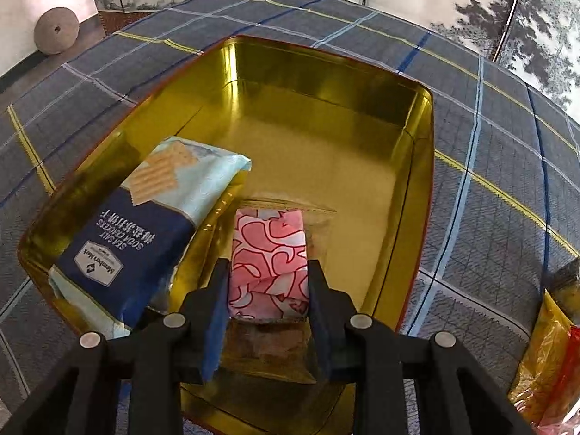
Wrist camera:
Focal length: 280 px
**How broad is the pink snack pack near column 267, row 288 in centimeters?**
3 cm

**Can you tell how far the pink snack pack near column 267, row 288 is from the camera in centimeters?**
10 cm

